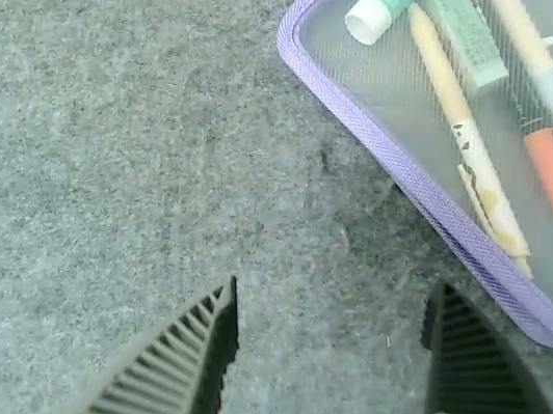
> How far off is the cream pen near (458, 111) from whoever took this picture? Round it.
Depth: 23 centimeters.
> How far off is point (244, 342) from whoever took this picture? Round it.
Depth: 22 centimeters.
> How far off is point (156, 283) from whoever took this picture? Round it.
Depth: 23 centimeters.
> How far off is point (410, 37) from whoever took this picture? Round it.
Depth: 24 centimeters.
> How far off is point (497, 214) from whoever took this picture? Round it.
Depth: 22 centimeters.
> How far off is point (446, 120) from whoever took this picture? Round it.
Depth: 23 centimeters.
